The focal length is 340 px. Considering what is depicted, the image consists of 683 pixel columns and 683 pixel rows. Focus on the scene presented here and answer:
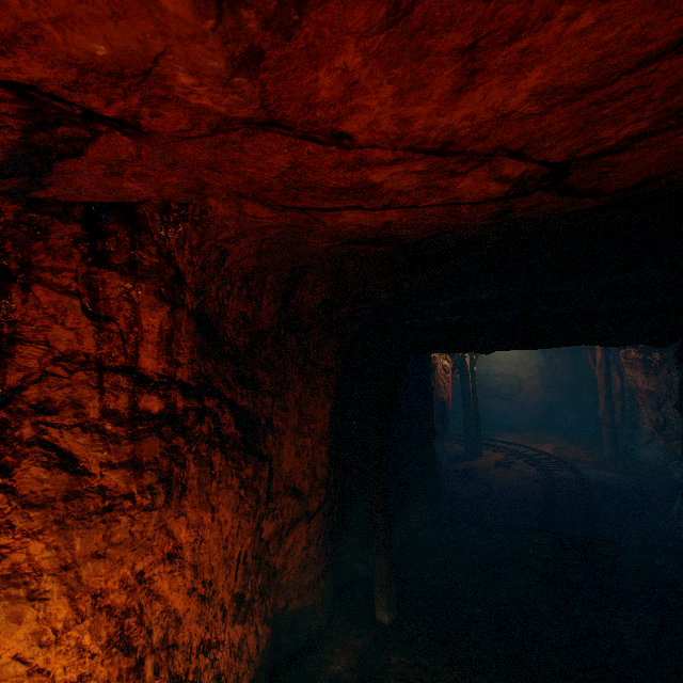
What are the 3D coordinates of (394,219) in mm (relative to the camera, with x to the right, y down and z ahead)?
(296, -685, 1914)

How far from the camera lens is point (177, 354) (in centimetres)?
229

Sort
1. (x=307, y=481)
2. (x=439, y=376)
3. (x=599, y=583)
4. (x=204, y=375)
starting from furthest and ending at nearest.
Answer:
(x=439, y=376) > (x=599, y=583) > (x=307, y=481) > (x=204, y=375)

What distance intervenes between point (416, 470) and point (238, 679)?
463 centimetres

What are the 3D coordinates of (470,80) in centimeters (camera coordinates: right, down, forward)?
(37, -75, 98)

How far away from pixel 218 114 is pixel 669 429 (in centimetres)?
1133

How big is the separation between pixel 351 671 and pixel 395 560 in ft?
7.19

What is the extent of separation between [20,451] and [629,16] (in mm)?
2872

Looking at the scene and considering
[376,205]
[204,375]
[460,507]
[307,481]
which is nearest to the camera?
[376,205]

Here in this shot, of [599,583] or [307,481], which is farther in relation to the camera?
[599,583]

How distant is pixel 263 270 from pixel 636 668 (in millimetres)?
5913

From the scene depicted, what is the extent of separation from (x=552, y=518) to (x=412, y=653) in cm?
457

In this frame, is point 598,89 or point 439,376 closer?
point 598,89

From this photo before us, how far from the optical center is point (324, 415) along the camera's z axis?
395 centimetres

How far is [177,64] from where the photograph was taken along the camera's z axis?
0.89 metres

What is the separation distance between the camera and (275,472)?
3.65 meters

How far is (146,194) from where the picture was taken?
172 cm

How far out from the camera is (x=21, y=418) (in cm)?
181

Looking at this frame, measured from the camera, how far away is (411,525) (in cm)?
649

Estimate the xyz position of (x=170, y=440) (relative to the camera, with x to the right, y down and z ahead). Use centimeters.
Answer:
(-117, 68, 234)

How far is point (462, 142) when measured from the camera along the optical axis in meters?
1.23

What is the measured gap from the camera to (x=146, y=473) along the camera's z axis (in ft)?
7.27

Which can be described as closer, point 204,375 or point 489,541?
point 204,375
